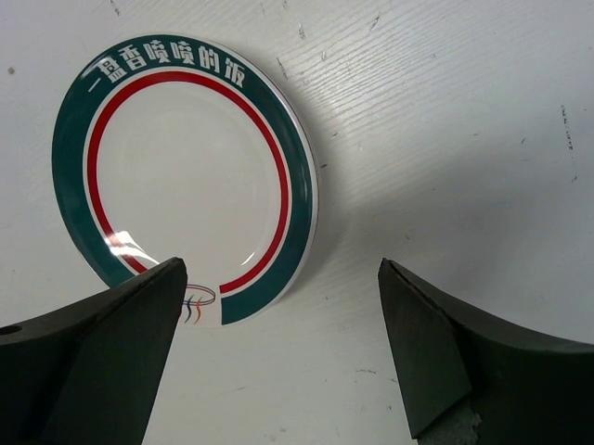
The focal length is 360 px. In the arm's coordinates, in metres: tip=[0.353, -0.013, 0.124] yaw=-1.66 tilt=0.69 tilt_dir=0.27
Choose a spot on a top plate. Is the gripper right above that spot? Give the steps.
Top plate: pixel (182, 158)
Where the gripper would land: (331, 214)
Offset right in the picture ≈ -0.106 m
Offset up in the picture ≈ 0.036 m
Picture right, in the arm's axes = (cos(yaw), sin(yaw)) = (cos(-1.66), sin(-1.66)) = (-0.089, -0.996)
Picture up, in the arm's axes = (-sin(yaw), cos(yaw)) = (0.996, -0.089)
Move = offset right × picture right + offset up × picture up = -0.106 × (-0.089, -0.996) + 0.036 × (0.996, -0.089) = (0.045, 0.102) m
New position = tip + move = (0.353, -0.013) + (0.045, 0.102) = (0.398, 0.089) m
Distance to move = √(0.045² + 0.102²) = 0.111 m
Lined up (within 0.02 m)? 0.111 ≥ 0.02, so no
